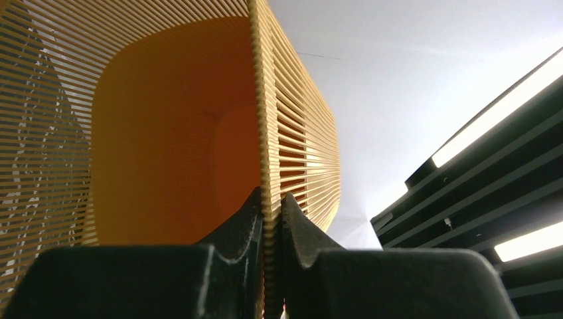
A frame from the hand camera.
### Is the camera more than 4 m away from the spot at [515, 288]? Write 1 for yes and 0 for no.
0

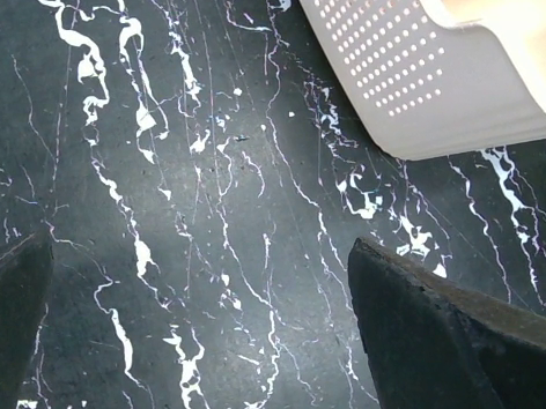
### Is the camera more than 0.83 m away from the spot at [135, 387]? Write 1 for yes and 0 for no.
0

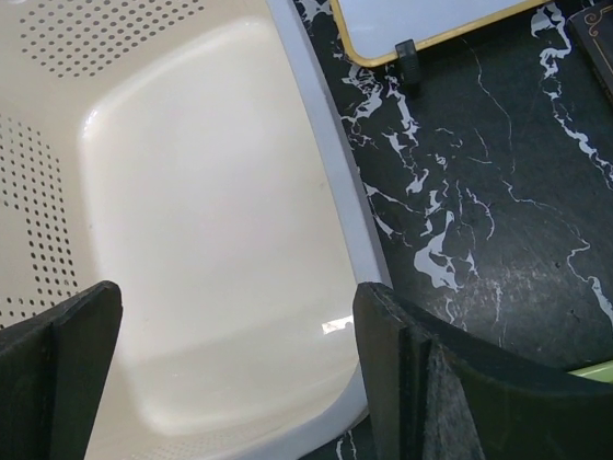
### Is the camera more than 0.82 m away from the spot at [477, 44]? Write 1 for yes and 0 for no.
0

